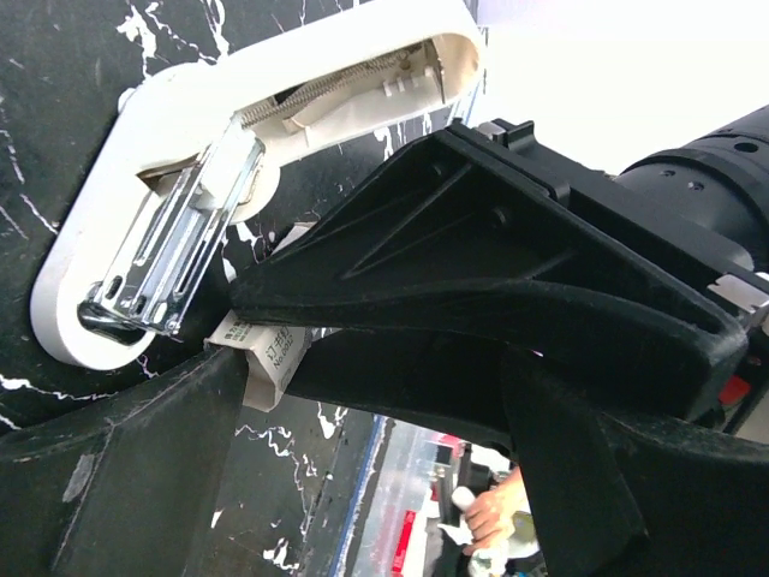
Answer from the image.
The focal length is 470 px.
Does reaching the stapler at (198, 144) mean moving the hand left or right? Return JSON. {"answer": "left"}
